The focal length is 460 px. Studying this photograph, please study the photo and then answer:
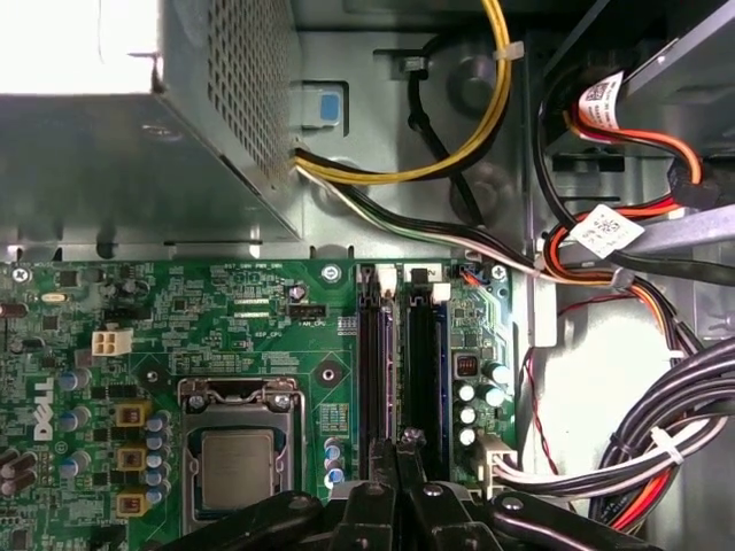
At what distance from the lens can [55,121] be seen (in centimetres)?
6.4

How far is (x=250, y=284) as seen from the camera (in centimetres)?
19.7

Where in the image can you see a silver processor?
(238, 468)

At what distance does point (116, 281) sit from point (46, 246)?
3.9cm

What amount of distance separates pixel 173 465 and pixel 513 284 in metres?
0.167

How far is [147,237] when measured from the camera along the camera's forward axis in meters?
0.187

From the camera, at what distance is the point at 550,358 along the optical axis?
213mm

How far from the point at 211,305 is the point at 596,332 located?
177mm

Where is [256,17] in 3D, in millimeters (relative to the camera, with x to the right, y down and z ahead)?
(-28, -68, 116)

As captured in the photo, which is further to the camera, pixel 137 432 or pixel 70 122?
pixel 137 432

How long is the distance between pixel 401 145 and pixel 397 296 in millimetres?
72

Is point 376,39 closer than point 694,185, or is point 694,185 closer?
point 694,185

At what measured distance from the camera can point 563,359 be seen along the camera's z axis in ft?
0.701

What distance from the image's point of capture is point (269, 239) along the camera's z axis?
0.196 m

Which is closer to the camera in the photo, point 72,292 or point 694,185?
point 694,185

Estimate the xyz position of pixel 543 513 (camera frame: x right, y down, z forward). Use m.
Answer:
(0.036, 0.048, 0.092)

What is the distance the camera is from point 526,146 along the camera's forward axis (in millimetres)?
209

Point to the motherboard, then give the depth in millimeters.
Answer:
[231,334], 196 millimeters

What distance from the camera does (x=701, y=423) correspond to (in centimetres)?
14.3
